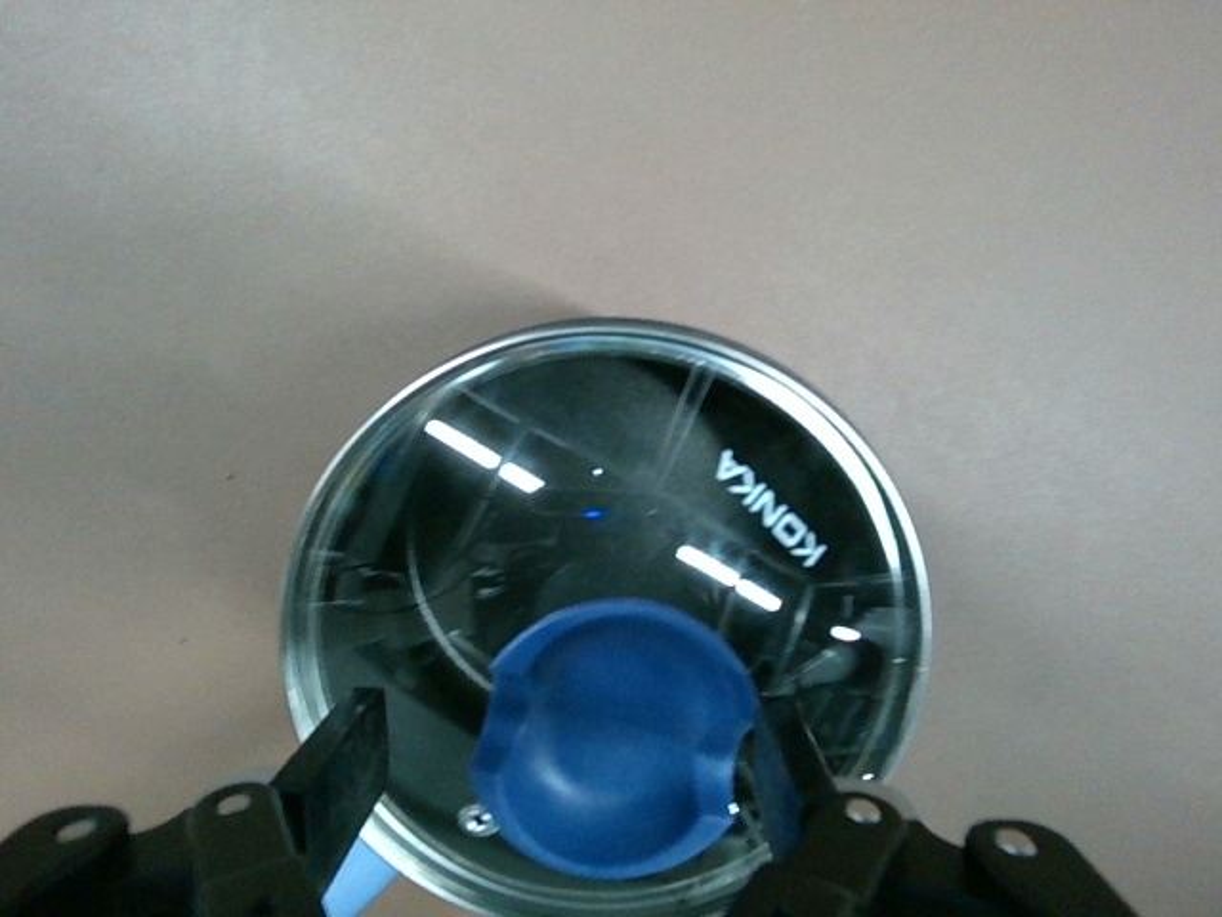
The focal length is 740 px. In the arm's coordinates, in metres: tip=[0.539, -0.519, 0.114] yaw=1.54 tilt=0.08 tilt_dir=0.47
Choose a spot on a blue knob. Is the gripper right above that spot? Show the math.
Blue knob: pixel (615, 736)
Where the gripper would land: (570, 746)
Gap right in the picture: about 0.010 m
Gap up in the picture: about 0.006 m
Picture right, in the arm's axes = (cos(yaw), sin(yaw)) = (cos(1.54), sin(1.54)) = (0.031, 1.000)
Picture up, in the arm's axes = (-sin(yaw), cos(yaw)) = (-1.000, 0.031)
Move = gap right * picture right + gap up * picture up = 0.010 * (0.031, 1.000) + 0.006 * (-1.000, 0.031) = (-0.006, 0.010) m
New position = tip + move = (0.539, -0.519) + (-0.006, 0.010) = (0.533, -0.509) m
Length of the move = sqrt((-0.006)^2 + 0.010^2) = 0.012 m
Lined up (within 0.02 m)? 0.012 < 0.02, so yes
